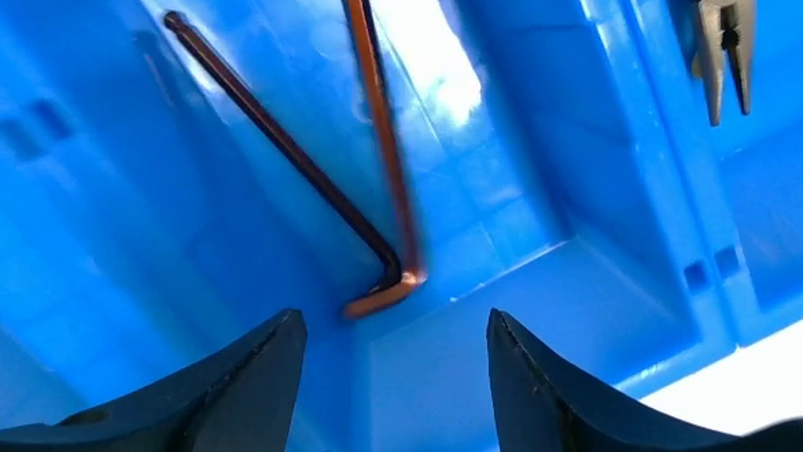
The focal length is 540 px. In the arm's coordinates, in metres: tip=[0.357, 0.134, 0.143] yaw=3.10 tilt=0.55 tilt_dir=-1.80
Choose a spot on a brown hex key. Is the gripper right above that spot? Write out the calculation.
Brown hex key: pixel (379, 131)
Going straight down, the gripper lands at: (376, 210)
Error right in the image ≈ 0.001 m
Error up in the image ≈ 0.038 m
Image right, in the arm's axes = (cos(yaw), sin(yaw)) = (cos(3.10), sin(3.10)) = (-0.999, 0.042)
Image up, in the arm's axes = (-sin(yaw), cos(yaw)) = (-0.042, -0.999)
Move = error right × image right + error up × image up = 0.001 × (-0.999, 0.042) + 0.038 × (-0.042, -0.999) = (-0.003, -0.038) m
Goal = tip + move = (0.357, 0.134) + (-0.003, -0.038) = (0.354, 0.096) m
Distance to move = √((-0.003)² + (-0.038)²) = 0.038 m
Lined up (within 0.02 m)? 0.038 ≥ 0.02, so no
